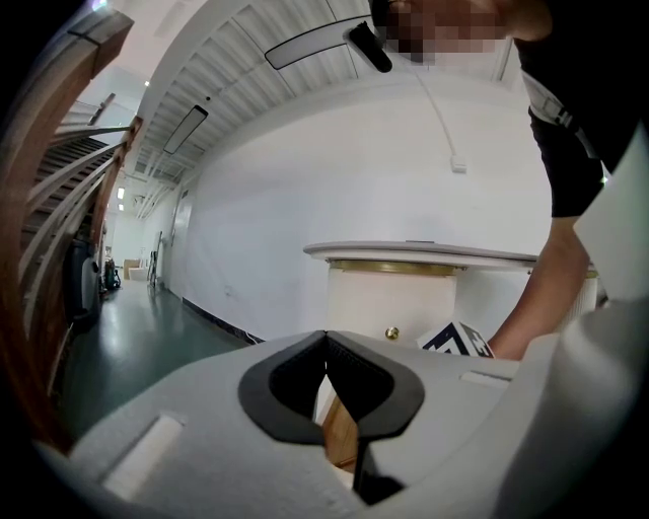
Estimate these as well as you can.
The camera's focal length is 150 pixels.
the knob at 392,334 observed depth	26.8cm
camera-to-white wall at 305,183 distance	110.5cm
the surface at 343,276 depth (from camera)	36.4cm
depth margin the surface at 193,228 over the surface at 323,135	75.0cm
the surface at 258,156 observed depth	140.8cm
